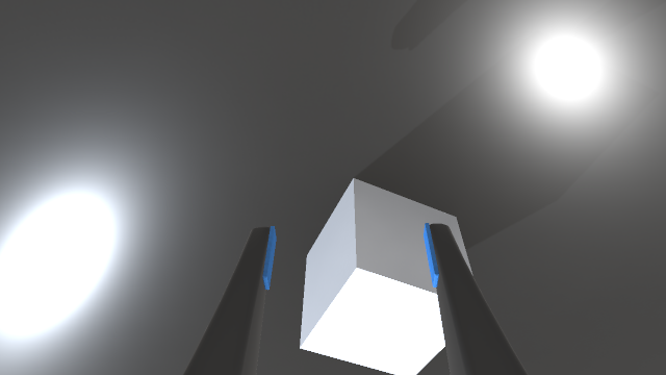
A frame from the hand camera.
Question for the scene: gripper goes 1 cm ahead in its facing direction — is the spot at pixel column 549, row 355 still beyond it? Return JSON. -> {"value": true}
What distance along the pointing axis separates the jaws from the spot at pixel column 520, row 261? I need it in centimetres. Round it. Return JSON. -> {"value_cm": 3}
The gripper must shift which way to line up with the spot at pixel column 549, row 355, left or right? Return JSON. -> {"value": "right"}
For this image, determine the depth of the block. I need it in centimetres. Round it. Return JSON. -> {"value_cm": 13}
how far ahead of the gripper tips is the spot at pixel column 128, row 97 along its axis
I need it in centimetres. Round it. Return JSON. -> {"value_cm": 3}
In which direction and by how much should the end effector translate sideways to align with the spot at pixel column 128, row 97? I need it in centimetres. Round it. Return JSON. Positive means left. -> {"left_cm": 6}
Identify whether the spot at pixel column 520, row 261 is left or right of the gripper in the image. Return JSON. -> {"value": "right"}
